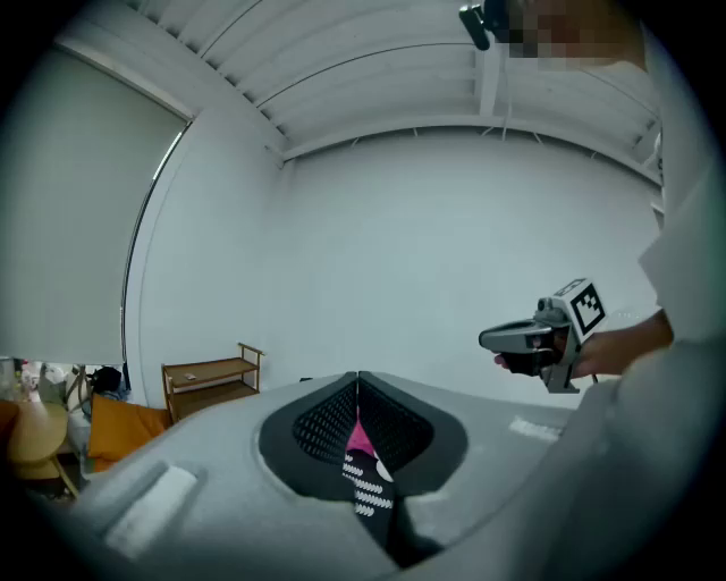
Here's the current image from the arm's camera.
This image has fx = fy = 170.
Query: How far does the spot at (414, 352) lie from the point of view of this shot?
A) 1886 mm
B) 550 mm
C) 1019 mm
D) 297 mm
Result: C
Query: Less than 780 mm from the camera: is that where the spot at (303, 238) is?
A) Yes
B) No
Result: B
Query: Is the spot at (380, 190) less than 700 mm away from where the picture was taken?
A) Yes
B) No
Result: B
